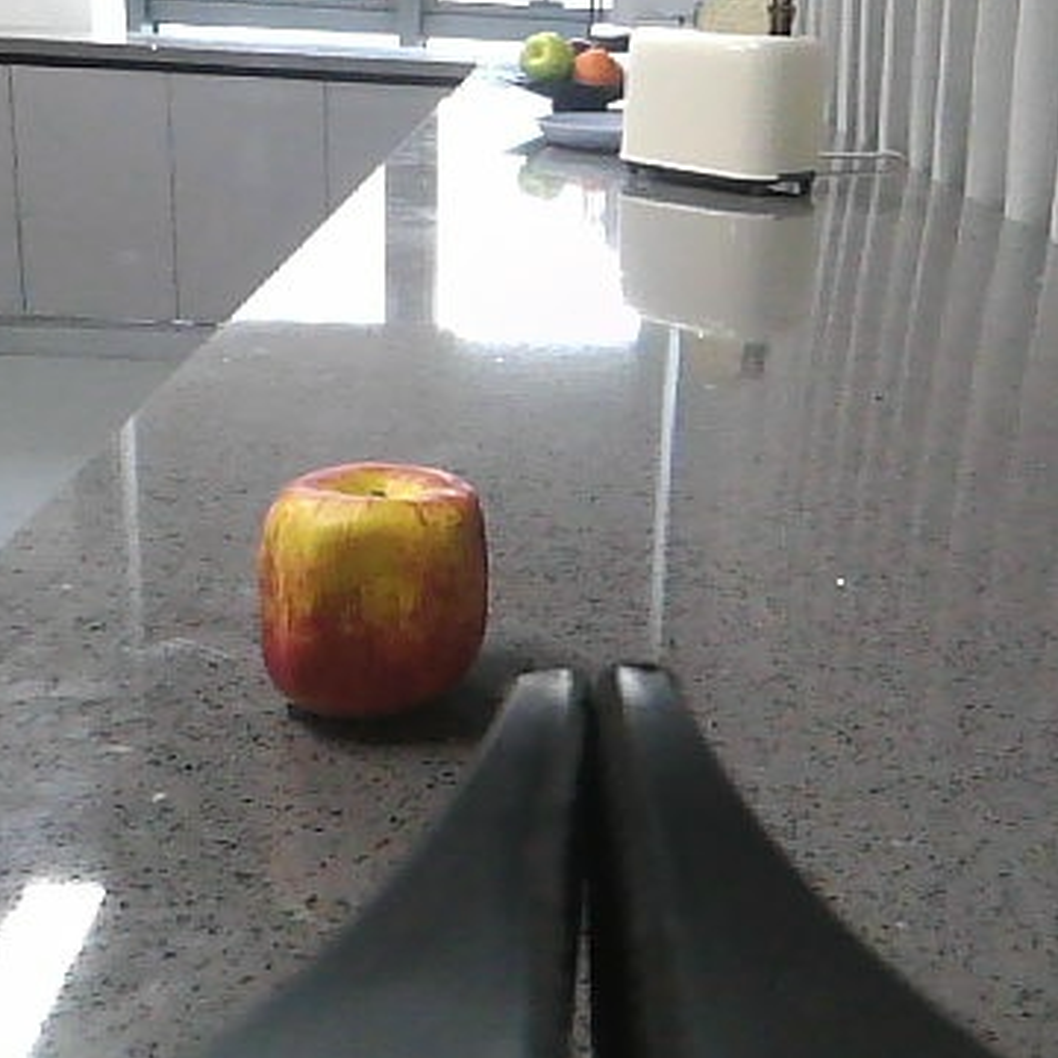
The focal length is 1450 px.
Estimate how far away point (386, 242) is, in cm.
124.4
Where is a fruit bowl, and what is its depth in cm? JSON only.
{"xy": [571, 69], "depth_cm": 240.8}
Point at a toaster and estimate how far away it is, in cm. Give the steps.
Position in the image: (721, 104)
Edge pixels: (621, 100), (826, 116)
Apparent span = sqrt((826 - 621)^2 + (116 - 100)^2) = 206 px
Real span: about 24.3 cm
Distance = focal length * real span / apparent span = 1450 * 24.3 / 206 = 171.0 cm
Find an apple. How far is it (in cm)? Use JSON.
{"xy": [377, 586], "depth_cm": 40.2}
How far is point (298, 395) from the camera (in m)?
0.776
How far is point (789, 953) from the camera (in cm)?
8.0
